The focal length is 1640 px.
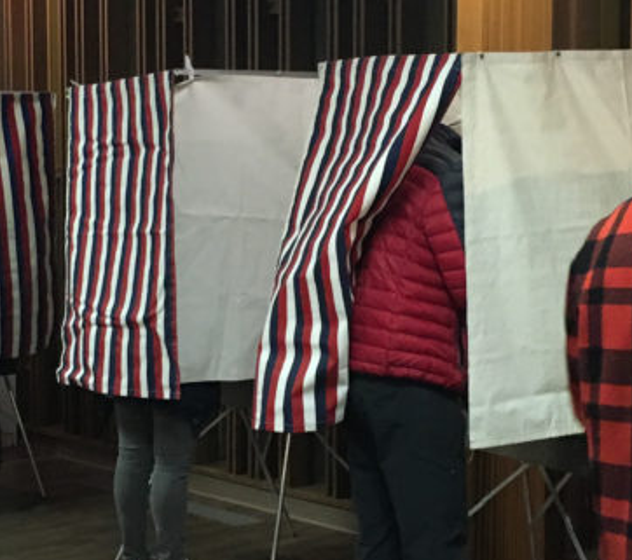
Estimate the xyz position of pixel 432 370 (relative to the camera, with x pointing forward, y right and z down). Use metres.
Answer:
(3.87, 0.27, 0.21)

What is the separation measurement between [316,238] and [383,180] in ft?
0.83

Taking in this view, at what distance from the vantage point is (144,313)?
4878 millimetres

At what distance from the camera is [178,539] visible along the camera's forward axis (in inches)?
199

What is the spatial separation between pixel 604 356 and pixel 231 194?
8.68 ft

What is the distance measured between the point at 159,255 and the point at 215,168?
12.0 inches

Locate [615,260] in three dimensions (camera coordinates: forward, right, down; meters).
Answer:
(2.28, 0.41, -0.03)

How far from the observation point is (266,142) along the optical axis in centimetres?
485

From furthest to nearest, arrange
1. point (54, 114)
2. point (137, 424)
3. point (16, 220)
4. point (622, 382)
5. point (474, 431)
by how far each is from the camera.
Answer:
point (54, 114), point (16, 220), point (137, 424), point (474, 431), point (622, 382)

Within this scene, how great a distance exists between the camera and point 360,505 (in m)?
4.02

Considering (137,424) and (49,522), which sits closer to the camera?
(137,424)

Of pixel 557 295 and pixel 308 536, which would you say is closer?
pixel 557 295

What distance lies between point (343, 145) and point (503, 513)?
1.45 metres

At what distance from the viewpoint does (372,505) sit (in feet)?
13.1

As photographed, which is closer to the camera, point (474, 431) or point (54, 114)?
point (474, 431)

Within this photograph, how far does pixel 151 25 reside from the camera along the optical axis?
22.5ft

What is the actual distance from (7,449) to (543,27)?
3.74 meters

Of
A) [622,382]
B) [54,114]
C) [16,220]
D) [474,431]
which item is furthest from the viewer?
[54,114]

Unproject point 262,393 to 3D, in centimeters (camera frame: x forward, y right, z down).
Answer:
(413, -13, 29)

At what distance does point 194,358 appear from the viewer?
4844mm

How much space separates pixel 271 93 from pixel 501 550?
154cm

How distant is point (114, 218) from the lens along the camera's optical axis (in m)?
5.04

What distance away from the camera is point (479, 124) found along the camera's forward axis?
3.88 meters
